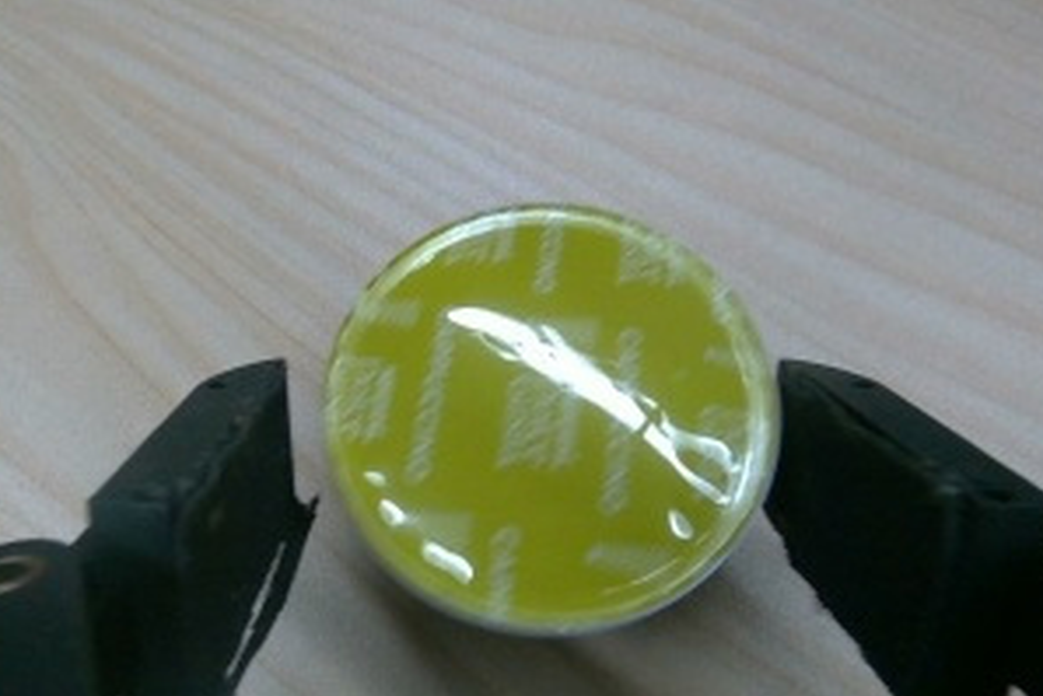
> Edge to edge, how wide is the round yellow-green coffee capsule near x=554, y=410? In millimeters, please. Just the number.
46
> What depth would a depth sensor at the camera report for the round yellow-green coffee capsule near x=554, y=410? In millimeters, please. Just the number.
78
